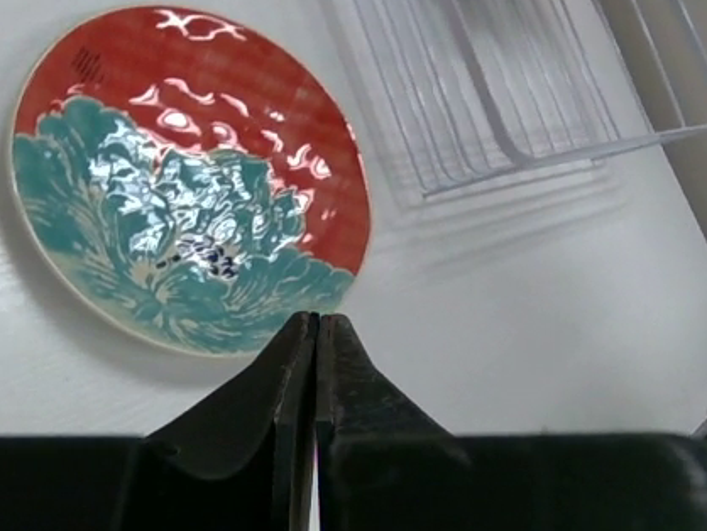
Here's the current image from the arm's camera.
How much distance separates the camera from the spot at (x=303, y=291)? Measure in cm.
39.4 centimetres
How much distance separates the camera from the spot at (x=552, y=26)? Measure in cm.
67.5 centimetres
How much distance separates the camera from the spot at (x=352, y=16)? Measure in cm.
51.2 centimetres
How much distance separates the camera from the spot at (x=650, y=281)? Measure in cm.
64.0 centimetres
